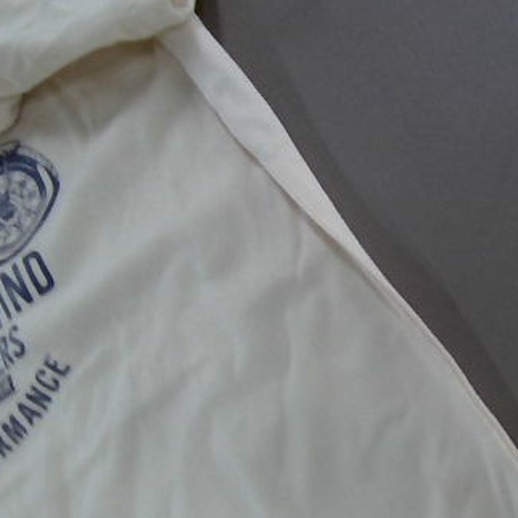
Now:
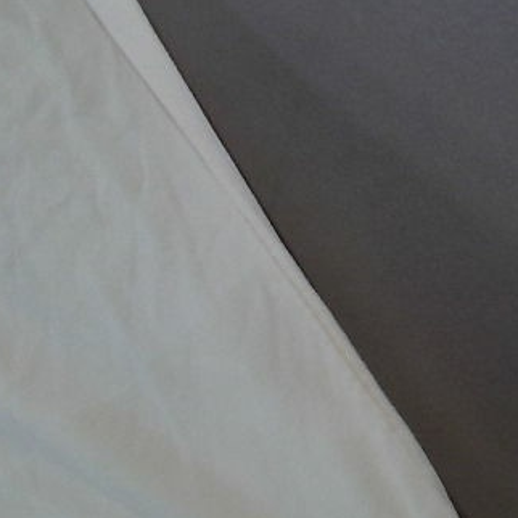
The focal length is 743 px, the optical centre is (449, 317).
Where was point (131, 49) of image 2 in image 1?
[274, 211]
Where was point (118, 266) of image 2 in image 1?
[254, 442]
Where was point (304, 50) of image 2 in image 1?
[465, 232]
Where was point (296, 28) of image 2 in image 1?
[457, 207]
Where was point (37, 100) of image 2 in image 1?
[170, 255]
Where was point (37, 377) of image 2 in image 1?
out of view
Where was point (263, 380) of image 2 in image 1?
out of view
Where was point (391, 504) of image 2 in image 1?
out of view
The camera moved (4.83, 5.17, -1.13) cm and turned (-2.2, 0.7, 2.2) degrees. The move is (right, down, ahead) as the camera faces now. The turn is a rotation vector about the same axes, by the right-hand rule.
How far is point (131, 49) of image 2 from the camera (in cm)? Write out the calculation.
Same point in image 1: (274, 211)
Lens distortion: small
Without the rotation = (274, 211) rotated by (2.2, -0.7, -2.2) degrees = (259, 188)
Shift in y = 188 - 49 = 139 px
Pixels from centre = 188 - 317 = -129 px
Depth = (focal length × move down - pixels from centre × move ahead) / shift = (743 × 5.17 - (-129) × (-1.13)) / 139 = (3841.31 - 145.77) / 139 = 3695.54 / 139 = 26.6 cm
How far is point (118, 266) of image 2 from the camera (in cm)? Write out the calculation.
Same point in image 1: (254, 442)
Lens distortion: small
Without the rotation = (254, 442) rotated by (2.2, -0.7, -2.2) degrees = (250, 421)
Shift in y = 421 - 266 = 155 px
Pixels from centre = 421 - 317 = 104 px
Depth = (focal length × move down - pixels from centre × move ahead) / shift = (743 × 5.17 - 104 × (-1.13)) / 155 = (3841.31 - (-117.52)) / 155 = 3958.83 / 155 = 25.5 cm
